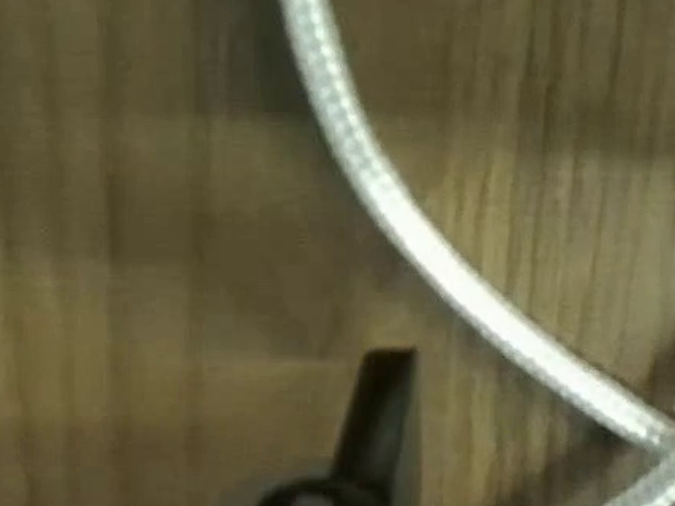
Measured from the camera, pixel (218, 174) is 7 inches away.
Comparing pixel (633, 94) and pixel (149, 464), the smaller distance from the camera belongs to pixel (633, 94).
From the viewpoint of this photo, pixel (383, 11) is 6 inches away.
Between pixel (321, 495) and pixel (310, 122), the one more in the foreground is pixel (321, 495).
